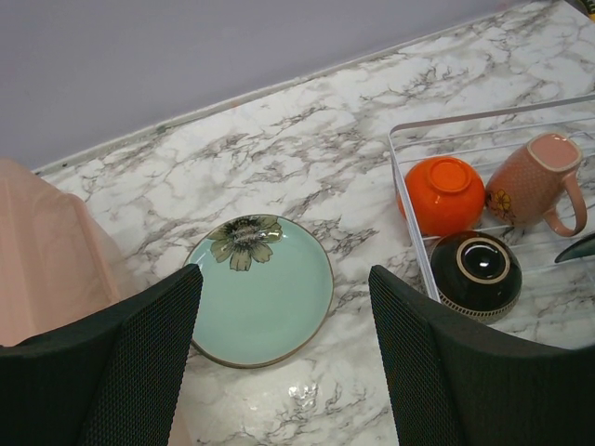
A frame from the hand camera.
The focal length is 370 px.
### Moving the dish rack seen at x=556, y=297 toward the glossy orange bowl seen at x=444, y=188: is that a move to the left or to the right in this view?
(A) right
(B) left
B

### Quick one: is the dark bowl seen at x=476, y=269 right or left of the gripper in the frame?
(A) right
(B) left
A

### is the teal plate seen at x=265, y=268 on the left of the claw?
(A) Yes
(B) No
A

### gripper left or right of the pinkish-tan flowered mug?
(A) right
(B) left
B

### To get the glossy orange bowl seen at x=444, y=188 onto the dish rack seen at x=556, y=297, is the required image direction down or up?
(A) up
(B) down
B

### Image-space vertical direction needed to move the dish rack seen at x=556, y=297 onto the pinkish-tan flowered mug: up or down?
(A) up
(B) down
A

